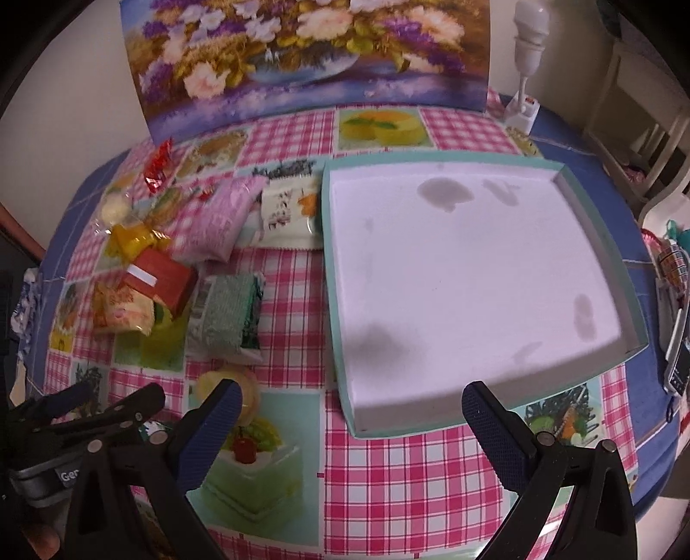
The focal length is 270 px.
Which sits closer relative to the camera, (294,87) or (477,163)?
(477,163)

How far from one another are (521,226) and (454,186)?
0.078 meters

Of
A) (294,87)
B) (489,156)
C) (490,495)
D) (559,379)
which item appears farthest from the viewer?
(294,87)

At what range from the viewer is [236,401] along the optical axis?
0.094 m

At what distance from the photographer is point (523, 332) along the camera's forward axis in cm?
17.3

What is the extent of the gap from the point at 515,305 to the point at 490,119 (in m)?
0.314

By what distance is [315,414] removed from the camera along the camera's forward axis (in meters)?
0.169

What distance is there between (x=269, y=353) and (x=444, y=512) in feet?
0.558

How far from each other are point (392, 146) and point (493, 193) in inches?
4.93

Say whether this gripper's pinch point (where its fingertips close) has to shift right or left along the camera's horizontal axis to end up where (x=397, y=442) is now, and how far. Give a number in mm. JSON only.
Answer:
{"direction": "right", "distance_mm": 31}

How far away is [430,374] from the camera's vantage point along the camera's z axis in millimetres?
171

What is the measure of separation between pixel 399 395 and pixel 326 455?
6.4cm

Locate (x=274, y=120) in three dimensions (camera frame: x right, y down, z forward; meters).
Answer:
(-0.112, -0.274, 0.316)

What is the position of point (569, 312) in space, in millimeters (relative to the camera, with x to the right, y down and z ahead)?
(193, 8, 174)

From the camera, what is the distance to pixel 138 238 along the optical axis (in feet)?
0.678

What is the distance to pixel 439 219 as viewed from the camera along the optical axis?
0.217 metres

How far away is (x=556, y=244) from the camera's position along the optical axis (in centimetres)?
19.9

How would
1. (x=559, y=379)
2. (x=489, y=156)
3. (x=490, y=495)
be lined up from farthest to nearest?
(x=489, y=156) → (x=559, y=379) → (x=490, y=495)

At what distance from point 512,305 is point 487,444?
14.2 centimetres

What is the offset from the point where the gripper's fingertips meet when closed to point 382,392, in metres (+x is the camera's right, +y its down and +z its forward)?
(0.021, 0.023, 0.040)

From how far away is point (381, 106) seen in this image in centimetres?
30.8

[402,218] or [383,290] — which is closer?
[383,290]

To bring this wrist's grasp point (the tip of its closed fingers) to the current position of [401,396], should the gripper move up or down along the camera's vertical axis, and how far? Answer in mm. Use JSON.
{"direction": "down", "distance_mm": 25}

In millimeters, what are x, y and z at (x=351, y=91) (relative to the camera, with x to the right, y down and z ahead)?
(3, -310, 295)

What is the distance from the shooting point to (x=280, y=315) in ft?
0.653

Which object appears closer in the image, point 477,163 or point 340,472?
point 340,472

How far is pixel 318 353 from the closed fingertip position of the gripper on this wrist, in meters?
0.061
